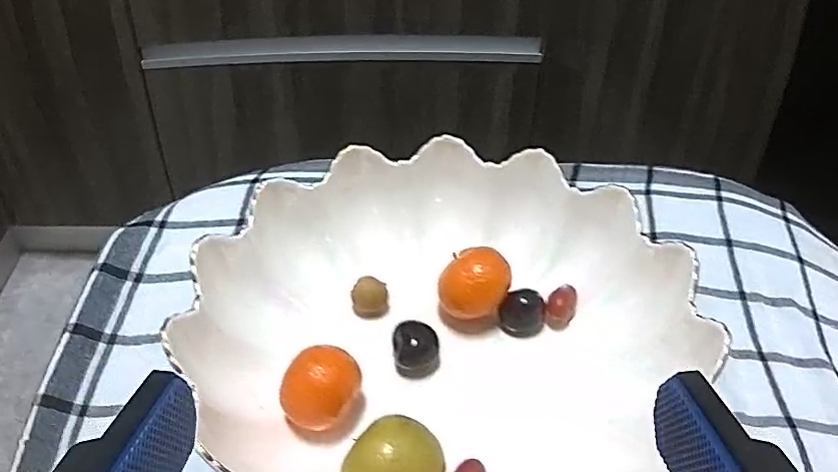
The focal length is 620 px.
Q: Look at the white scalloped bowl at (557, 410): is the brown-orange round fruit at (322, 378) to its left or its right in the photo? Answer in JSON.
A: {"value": "left"}
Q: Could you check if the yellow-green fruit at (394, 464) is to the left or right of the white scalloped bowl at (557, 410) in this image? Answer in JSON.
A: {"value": "left"}
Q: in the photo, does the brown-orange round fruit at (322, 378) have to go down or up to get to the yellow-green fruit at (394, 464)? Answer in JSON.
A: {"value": "down"}
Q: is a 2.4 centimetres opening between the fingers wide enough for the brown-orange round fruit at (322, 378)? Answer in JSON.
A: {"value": false}
